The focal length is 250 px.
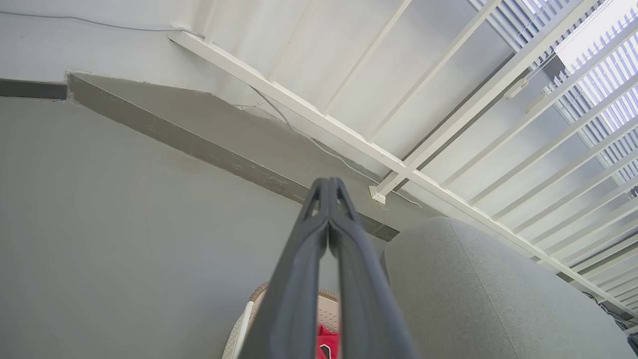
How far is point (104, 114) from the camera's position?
61.4 cm

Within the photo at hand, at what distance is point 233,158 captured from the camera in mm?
709

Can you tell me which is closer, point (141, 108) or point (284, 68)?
point (141, 108)

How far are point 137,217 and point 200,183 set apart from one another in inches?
6.92

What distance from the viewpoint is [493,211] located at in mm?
1155

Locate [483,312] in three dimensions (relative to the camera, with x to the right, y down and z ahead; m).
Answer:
(0.317, 0.269, 0.449)

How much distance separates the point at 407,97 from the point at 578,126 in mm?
650

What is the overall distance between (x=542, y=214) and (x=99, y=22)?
174.3 centimetres

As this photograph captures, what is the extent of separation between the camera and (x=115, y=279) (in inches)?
16.19

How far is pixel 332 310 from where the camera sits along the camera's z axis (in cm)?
49.1

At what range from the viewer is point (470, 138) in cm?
104.2

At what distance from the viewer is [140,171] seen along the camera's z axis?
574 millimetres

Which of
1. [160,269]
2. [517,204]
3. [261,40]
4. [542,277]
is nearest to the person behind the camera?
[160,269]

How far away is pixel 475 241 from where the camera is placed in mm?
584

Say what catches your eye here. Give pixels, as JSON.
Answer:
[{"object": "basket", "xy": [244, 319]}]

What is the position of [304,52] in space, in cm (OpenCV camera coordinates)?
(-4.8, -44.0, 89.0)

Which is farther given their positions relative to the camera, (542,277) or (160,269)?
(542,277)

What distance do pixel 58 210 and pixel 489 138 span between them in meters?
1.379
